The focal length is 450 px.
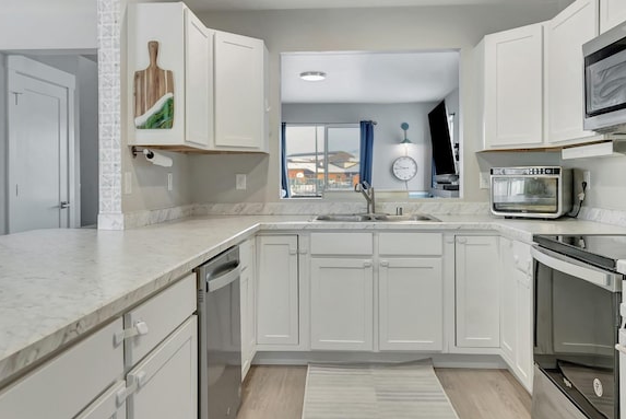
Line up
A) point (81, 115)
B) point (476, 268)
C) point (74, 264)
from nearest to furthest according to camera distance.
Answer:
point (74, 264)
point (476, 268)
point (81, 115)

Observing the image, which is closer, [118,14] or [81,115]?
[118,14]

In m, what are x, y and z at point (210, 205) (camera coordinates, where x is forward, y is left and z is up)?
(3.41, 0.77, 0.03)

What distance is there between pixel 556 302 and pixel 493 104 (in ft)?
4.81

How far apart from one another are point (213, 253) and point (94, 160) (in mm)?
3905

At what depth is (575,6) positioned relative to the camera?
2.33m

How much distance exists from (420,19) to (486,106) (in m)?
0.85

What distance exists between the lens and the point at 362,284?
9.05 feet

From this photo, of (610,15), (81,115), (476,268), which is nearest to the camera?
(610,15)

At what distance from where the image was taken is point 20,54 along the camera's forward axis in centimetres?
380

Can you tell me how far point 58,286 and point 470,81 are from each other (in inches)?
116

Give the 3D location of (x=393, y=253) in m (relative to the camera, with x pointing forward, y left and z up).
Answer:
(2.74, -0.49, -0.27)

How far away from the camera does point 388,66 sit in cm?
543

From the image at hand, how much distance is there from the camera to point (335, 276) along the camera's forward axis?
9.09 feet

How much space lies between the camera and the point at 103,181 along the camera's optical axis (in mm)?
2328

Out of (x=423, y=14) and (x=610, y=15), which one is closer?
(x=610, y=15)

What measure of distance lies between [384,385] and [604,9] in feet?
7.27

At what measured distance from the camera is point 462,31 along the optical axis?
10.6 ft

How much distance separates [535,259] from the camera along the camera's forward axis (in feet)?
6.72

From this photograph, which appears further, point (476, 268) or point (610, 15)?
point (476, 268)

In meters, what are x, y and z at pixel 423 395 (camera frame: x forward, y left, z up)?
(2.45, -0.60, -1.01)

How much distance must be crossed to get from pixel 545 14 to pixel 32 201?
4377 millimetres

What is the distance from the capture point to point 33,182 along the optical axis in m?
4.00
